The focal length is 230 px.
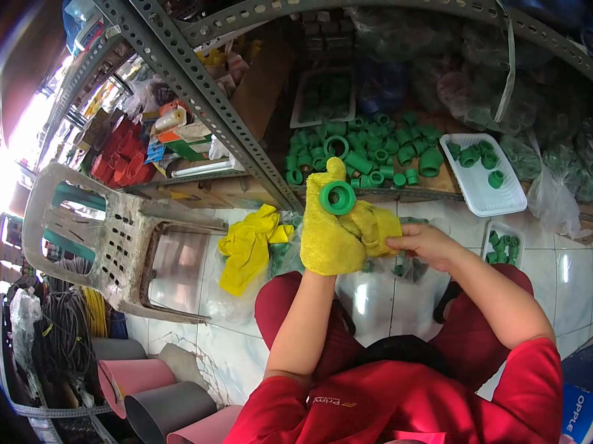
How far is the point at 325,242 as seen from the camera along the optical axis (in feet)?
1.055

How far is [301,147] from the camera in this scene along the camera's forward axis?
0.636 meters

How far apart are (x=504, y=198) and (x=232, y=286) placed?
39.23 inches

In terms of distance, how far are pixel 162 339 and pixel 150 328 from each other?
124mm

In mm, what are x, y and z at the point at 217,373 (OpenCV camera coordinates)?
(-386, 700, 845)

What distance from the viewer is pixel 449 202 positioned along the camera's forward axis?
0.768m

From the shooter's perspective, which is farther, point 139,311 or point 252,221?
point 252,221

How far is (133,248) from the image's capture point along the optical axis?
58.1cm

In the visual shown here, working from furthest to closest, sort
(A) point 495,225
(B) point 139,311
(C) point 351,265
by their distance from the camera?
(A) point 495,225 > (B) point 139,311 > (C) point 351,265

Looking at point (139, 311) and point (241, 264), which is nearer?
point (139, 311)

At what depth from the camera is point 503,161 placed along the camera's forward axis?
438mm

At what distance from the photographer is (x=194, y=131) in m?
0.488

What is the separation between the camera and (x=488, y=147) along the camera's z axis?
47.1 cm

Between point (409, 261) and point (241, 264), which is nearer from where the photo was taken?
point (409, 261)

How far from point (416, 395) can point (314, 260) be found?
9.76 inches

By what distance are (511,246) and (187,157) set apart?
1.288m

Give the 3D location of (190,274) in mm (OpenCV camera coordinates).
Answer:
(-545, 264, 1053)

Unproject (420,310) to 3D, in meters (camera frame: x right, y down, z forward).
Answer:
(0.447, 0.324, 0.695)

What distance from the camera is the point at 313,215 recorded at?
12.54 inches

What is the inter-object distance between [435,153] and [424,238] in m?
0.346

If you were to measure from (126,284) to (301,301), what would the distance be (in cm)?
57.4

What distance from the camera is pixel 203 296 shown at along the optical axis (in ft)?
3.227

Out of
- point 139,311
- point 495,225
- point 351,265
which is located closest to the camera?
point 351,265
